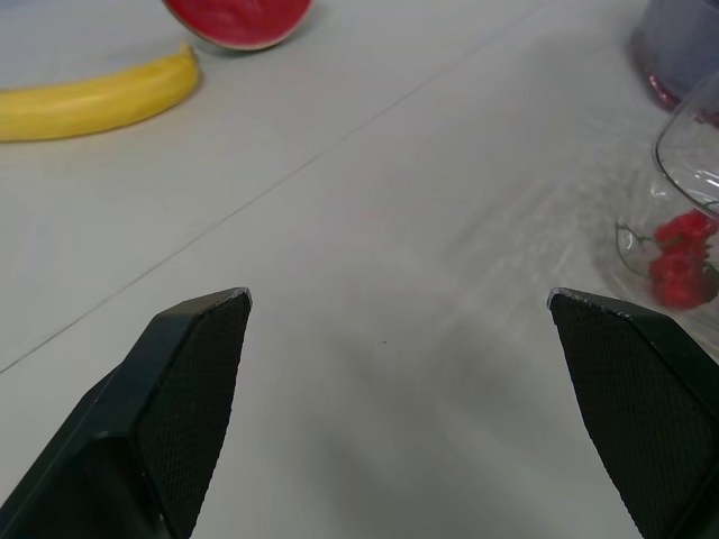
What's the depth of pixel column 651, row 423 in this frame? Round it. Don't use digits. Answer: three inches
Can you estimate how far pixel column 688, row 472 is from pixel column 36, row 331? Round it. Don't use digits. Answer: ten inches
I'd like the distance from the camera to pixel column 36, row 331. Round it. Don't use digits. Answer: nine inches
